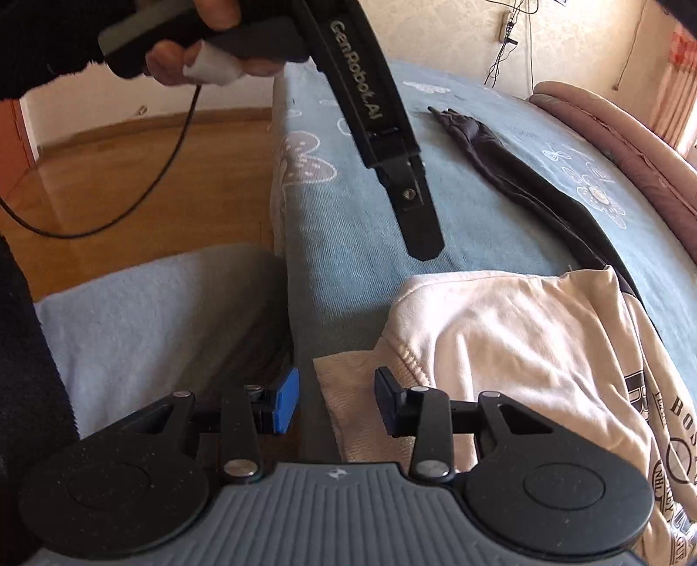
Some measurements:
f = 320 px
distance camera to pixel (140, 360):
224 millimetres
pixel (316, 402) vs pixel (255, 106) nearer:
pixel (316, 402)
lens-to-pixel (414, 530) distance:
41 millimetres
true distance pixel (316, 402) to pixel (140, 360):
153 millimetres
distance from camera to pixel (573, 318):
232 millimetres
